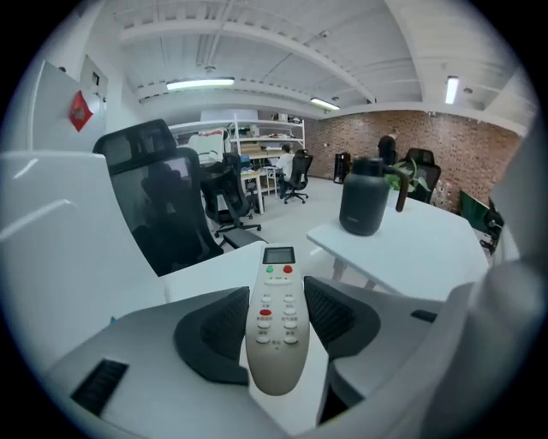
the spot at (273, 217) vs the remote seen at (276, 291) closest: The remote seen at (276, 291).
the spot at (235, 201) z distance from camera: 129 centimetres.
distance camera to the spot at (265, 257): 12 centimetres.
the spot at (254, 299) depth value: 9 centimetres.
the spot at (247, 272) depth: 25 centimetres.
